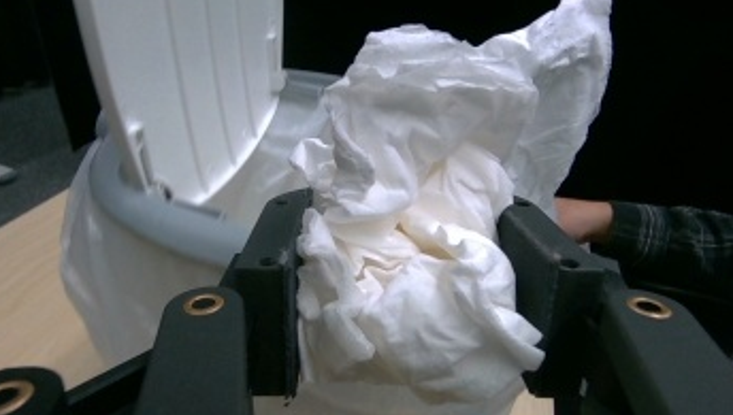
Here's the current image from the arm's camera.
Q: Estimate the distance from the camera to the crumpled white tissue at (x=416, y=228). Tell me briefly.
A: Estimated at 9 centimetres.
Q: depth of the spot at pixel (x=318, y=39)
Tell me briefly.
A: 117 centimetres or so.
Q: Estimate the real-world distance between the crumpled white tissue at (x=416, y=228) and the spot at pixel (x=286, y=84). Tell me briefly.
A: 23 centimetres
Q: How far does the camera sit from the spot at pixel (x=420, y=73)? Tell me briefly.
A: Around 9 centimetres.
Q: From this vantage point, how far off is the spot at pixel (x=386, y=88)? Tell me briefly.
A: 9 centimetres.
